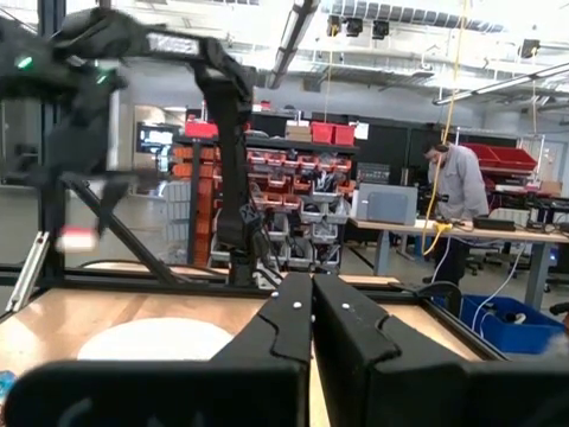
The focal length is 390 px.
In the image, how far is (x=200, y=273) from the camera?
32.45 inches

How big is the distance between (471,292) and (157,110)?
3861 millimetres

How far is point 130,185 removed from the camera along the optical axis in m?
0.44

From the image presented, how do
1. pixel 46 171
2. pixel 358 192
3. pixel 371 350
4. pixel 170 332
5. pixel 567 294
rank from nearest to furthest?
pixel 371 350
pixel 46 171
pixel 170 332
pixel 358 192
pixel 567 294

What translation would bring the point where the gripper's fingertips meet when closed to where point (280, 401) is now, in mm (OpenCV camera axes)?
(-7, -2, -74)

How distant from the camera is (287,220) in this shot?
7.610 feet

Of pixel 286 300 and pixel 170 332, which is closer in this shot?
pixel 286 300

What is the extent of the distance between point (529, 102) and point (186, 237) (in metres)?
4.83

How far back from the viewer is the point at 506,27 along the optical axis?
3.85 meters

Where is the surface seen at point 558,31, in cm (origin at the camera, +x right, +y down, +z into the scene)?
(273.8, -181.8, 388.3)

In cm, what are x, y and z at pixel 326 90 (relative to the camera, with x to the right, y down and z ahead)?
(53.6, -157.4, 493.4)

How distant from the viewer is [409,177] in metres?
4.51

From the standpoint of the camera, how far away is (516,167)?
3.56m

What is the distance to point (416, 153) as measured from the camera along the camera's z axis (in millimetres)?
4732

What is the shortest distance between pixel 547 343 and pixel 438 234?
1.01 m

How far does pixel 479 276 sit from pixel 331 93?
279.4cm

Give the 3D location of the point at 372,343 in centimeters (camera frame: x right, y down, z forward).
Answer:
(1.5, 2.2, 6.4)

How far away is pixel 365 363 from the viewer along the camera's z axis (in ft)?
0.20

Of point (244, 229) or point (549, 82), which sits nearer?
point (244, 229)

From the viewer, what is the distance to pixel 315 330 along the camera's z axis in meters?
0.09

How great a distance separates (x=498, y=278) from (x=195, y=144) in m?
3.12

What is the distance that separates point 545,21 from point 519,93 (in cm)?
134.2

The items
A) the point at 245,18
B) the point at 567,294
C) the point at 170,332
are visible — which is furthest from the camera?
the point at 245,18

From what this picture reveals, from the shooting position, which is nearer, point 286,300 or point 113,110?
point 286,300

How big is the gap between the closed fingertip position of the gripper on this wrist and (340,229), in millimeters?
2328

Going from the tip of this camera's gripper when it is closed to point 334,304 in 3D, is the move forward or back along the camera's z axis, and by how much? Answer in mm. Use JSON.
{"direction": "back", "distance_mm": 29}

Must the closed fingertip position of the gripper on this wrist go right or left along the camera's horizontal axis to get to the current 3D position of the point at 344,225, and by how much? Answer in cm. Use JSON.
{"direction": "right", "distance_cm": 36.5}
